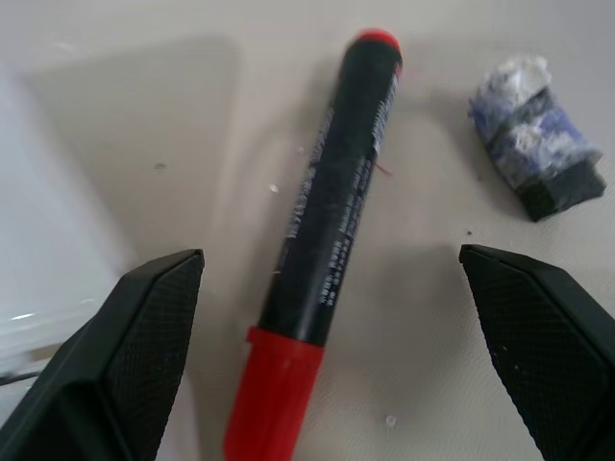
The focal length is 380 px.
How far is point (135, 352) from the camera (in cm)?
6.3
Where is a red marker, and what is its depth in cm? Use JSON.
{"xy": [332, 211], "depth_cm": 9.6}
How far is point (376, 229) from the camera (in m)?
0.11
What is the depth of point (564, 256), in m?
0.10
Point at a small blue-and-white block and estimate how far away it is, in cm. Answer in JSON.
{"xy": [533, 143], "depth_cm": 9.8}
